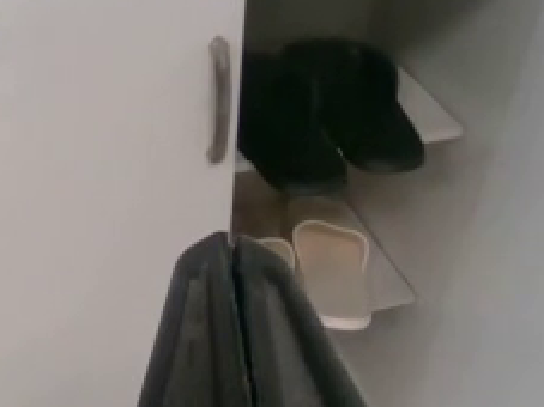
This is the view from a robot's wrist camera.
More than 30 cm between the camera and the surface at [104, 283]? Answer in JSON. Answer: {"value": true}
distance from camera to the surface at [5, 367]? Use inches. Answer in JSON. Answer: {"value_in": 25.5}
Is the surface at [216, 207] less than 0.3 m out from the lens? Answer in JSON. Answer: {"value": false}
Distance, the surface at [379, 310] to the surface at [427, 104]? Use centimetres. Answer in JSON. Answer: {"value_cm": 23.1}
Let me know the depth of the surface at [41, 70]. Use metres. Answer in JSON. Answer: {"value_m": 0.506}
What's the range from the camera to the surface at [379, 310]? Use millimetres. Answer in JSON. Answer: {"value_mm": 893}
